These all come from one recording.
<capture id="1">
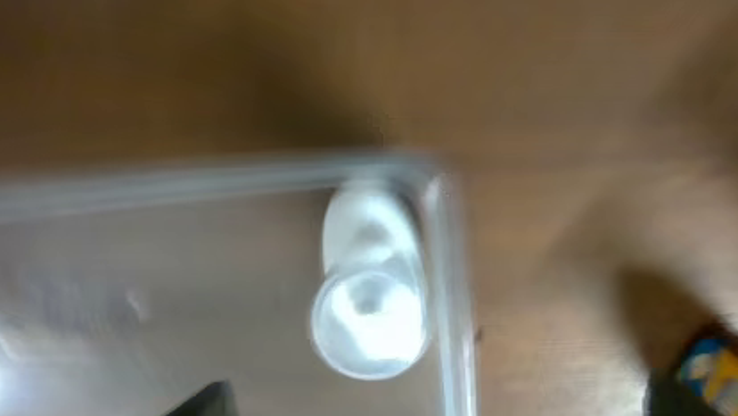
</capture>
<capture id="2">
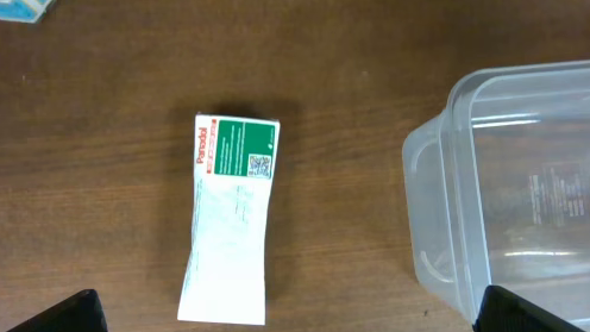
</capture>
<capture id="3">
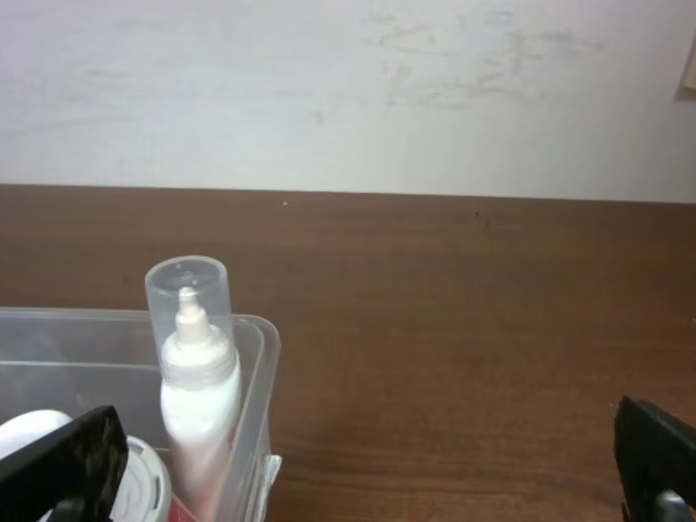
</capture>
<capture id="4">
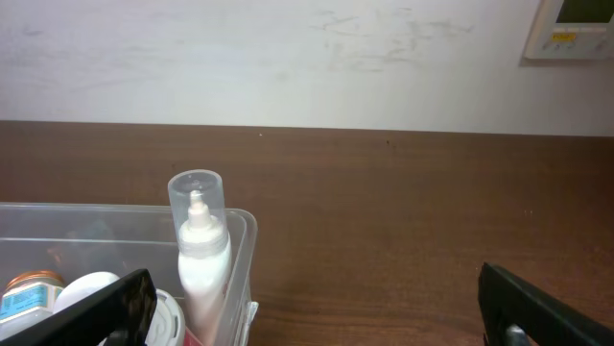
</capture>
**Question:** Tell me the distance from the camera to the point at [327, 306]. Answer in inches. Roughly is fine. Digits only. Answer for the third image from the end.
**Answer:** 10

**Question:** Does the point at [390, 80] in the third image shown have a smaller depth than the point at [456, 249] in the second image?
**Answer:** No

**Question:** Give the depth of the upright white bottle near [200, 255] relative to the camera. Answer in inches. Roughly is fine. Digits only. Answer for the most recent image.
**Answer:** 7

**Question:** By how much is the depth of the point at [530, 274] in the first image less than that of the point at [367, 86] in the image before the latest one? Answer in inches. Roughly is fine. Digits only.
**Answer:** 11

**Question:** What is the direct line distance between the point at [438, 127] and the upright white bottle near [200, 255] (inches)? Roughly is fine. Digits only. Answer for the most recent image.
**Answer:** 22

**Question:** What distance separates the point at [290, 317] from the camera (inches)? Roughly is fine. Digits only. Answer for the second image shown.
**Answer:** 10

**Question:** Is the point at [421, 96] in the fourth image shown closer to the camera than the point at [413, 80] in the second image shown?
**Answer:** No

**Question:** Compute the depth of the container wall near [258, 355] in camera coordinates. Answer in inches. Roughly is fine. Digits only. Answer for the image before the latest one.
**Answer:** 8

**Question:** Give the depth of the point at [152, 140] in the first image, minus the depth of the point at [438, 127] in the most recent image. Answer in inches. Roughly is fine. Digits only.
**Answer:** -13

